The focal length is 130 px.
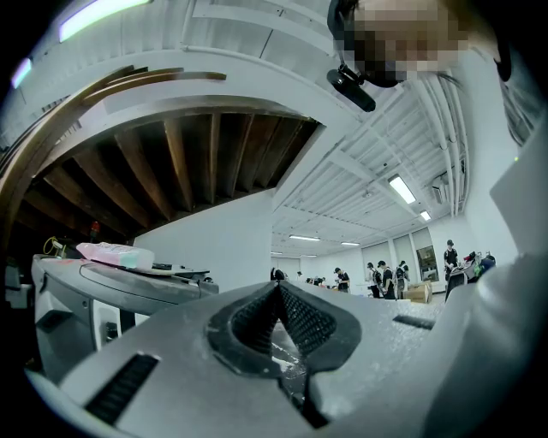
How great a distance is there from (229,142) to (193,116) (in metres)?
0.39

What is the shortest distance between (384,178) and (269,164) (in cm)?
201.2

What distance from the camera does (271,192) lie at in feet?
7.17

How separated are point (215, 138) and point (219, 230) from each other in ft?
3.69

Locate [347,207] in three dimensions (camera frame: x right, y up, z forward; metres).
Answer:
(1.754, 0.249, 2.935)

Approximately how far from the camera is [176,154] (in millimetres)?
725

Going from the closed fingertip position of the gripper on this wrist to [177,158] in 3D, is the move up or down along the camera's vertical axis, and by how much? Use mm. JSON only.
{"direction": "up", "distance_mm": 482}

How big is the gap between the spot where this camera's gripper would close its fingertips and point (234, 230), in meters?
1.69

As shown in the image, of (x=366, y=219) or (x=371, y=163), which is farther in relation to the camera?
(x=366, y=219)

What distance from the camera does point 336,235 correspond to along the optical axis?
4.68m

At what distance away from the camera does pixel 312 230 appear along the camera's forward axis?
167.35 inches

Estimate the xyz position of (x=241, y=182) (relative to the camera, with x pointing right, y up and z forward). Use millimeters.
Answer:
(-454, 471, 1676)

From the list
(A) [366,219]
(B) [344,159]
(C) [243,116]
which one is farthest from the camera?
(A) [366,219]

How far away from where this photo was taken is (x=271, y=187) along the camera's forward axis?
6.957 ft

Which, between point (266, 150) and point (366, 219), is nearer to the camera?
point (266, 150)

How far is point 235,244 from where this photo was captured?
1664 millimetres

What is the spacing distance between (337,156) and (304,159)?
458mm

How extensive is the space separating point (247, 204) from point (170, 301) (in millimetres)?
1705

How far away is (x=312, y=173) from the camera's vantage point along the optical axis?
1669 mm

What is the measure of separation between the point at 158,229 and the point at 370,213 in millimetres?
4458

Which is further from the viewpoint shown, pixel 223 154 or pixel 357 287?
pixel 357 287

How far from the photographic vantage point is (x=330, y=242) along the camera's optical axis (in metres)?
5.04

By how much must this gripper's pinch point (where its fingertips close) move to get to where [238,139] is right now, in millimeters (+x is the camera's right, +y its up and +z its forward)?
(-310, 695, 828)

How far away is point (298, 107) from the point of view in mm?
897

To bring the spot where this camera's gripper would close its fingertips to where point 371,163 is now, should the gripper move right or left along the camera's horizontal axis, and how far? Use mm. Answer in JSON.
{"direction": "right", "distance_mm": 1490}

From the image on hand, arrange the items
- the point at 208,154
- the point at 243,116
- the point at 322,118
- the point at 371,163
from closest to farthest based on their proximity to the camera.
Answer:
the point at 243,116 < the point at 208,154 < the point at 322,118 < the point at 371,163

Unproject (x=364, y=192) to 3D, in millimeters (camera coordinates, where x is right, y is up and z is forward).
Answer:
(1456, 420, 1866)
